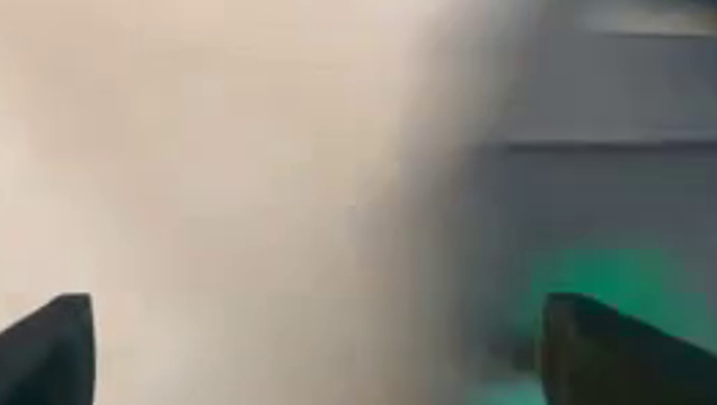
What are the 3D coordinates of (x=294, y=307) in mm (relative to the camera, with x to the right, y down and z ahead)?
(-15, 24, 202)

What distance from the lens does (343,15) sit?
222 mm

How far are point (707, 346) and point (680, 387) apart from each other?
0.455 ft

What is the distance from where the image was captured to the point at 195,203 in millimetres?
204

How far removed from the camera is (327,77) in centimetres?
21.7

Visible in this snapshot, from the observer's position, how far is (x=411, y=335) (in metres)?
0.204

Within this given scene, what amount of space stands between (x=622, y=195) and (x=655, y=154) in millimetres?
14

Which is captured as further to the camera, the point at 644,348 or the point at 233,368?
the point at 233,368

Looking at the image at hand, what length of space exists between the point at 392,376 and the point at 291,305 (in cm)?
2.7

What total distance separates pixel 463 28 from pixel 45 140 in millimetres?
107

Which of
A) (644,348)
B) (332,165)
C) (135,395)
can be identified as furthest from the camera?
(332,165)

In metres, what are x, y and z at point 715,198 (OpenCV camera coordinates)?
(0.083, -0.001, 0.222)

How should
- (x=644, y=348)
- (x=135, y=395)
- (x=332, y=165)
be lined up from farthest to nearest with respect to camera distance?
(x=332, y=165) → (x=135, y=395) → (x=644, y=348)

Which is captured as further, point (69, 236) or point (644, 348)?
point (69, 236)

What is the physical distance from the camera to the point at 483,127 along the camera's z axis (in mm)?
220

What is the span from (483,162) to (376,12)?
46 millimetres

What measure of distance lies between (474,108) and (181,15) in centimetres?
7.6

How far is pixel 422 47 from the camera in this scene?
223mm

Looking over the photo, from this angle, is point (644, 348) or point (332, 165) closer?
point (644, 348)

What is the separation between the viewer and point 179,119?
20.8 cm

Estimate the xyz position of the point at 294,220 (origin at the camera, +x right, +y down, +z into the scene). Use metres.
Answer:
(-0.016, 0.004, 0.207)

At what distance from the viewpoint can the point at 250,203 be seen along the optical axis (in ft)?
0.676

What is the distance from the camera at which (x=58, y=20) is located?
21.0 cm
